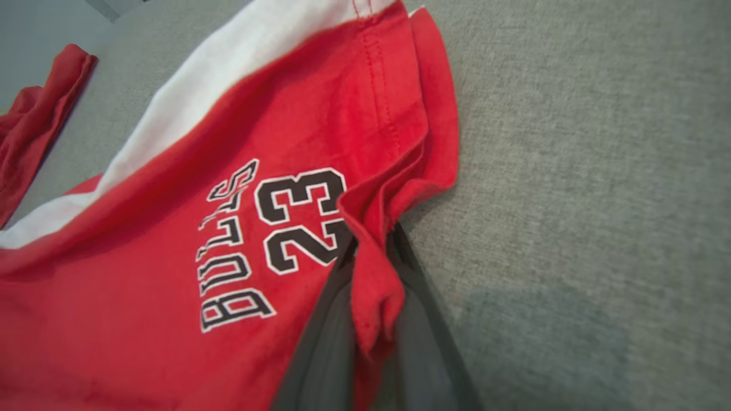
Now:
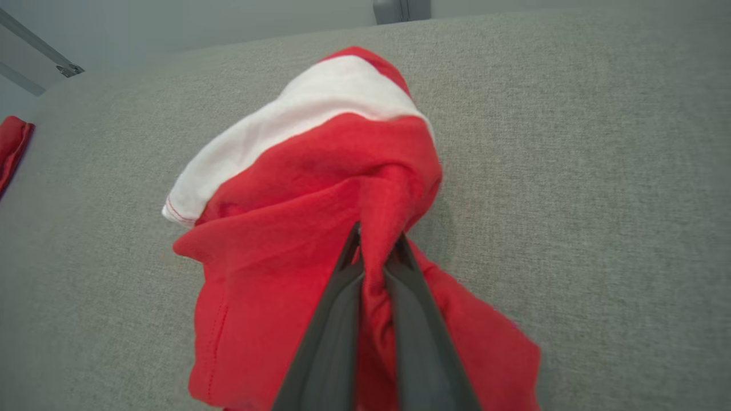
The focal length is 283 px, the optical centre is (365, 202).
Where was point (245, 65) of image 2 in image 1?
out of view
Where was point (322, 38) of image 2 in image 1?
out of view
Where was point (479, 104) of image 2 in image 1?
out of view
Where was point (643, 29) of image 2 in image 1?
out of view
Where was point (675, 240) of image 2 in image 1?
out of view
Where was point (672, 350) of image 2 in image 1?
out of view
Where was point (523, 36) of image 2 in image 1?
out of view
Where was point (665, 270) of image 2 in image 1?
out of view
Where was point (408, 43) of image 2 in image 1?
out of view
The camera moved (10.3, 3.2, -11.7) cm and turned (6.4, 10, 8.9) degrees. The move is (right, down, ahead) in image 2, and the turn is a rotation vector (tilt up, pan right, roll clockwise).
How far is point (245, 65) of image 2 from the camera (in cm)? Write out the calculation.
Same point in image 1: out of view, so can't triangulate
Estimated depth: about 27.3 cm
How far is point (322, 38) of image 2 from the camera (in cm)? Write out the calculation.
Same point in image 1: out of view, so can't triangulate
Estimated depth: about 26.7 cm
